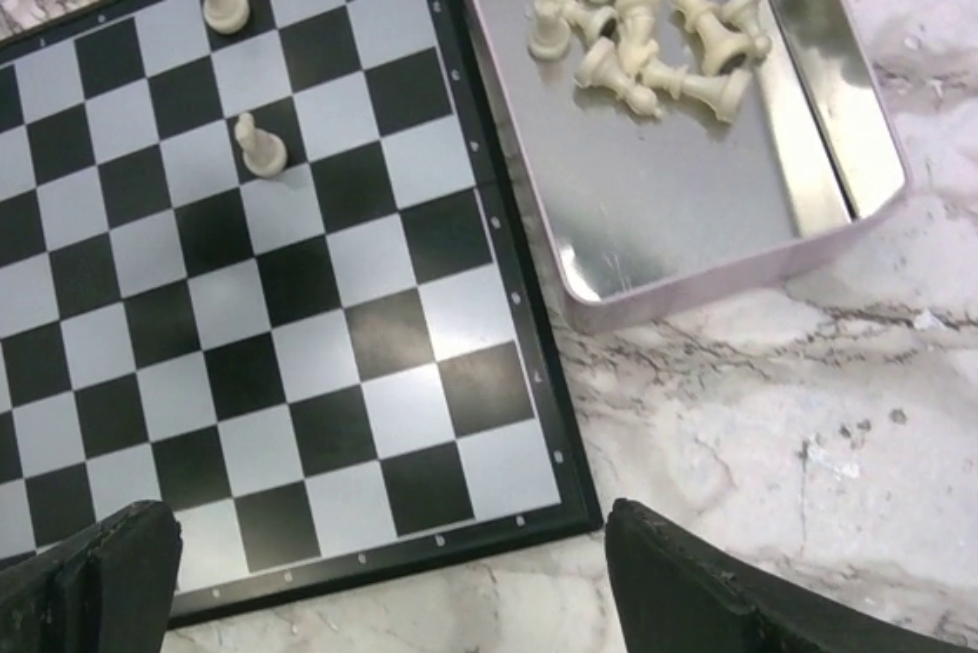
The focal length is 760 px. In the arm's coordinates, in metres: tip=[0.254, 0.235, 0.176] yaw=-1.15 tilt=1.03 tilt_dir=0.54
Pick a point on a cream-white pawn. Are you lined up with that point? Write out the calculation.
Cream-white pawn: at (597, 74)
Going straight down, the gripper lands at: (478, 524)
Error right in the picture ≈ 0.052 m
Error up in the picture ≈ 0.175 m
Picture right, in the arm's axes = (cos(yaw), sin(yaw)) = (cos(-1.15), sin(-1.15)) = (0.408, -0.913)
Picture up, in the arm's axes = (-sin(yaw), cos(yaw)) = (0.913, 0.408)
Move = error right * picture right + error up * picture up = 0.052 * (0.408, -0.913) + 0.175 * (0.913, 0.408) = (0.181, 0.024) m
Goal = tip + move = (0.254, 0.235) + (0.181, 0.024) = (0.435, 0.259) m
Length of the move = sqrt(0.181^2 + 0.024^2) = 0.183 m
Lined up (within 0.02 m)? 0.183 >= 0.02, so no
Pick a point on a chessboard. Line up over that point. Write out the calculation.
Chessboard: at (244, 347)
Going straight down, the gripper lands at: (478, 524)
Error right in the picture ≈ -0.095 m
Error up in the picture ≈ 0.074 m
Picture right, in the arm's axes = (cos(yaw), sin(yaw)) = (cos(-1.15), sin(-1.15)) = (0.408, -0.913)
Picture up, in the arm's axes = (-sin(yaw), cos(yaw)) = (0.913, 0.408)
Move = error right * picture right + error up * picture up = -0.095 * (0.408, -0.913) + 0.074 * (0.913, 0.408) = (0.029, 0.117) m
Goal = tip + move = (0.254, 0.235) + (0.029, 0.117) = (0.283, 0.352) m
Length of the move = sqrt(0.029^2 + 0.117^2) = 0.121 m
Lined up before the move (within 0.02 m)? 0.121 >= 0.02, so no
